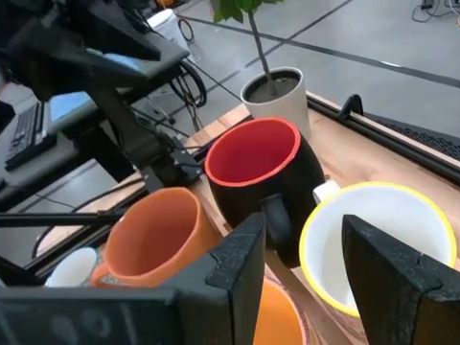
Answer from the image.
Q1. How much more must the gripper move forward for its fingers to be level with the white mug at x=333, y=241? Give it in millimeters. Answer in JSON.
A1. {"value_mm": 81}

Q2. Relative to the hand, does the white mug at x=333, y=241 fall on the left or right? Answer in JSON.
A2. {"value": "right"}

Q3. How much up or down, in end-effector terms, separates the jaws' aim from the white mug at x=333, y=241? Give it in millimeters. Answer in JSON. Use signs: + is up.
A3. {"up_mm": -58}

